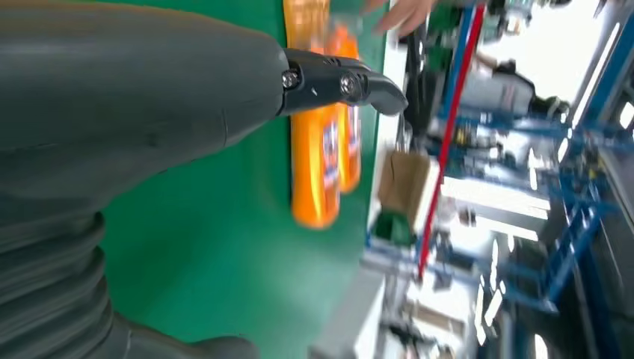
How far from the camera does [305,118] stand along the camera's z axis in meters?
0.438
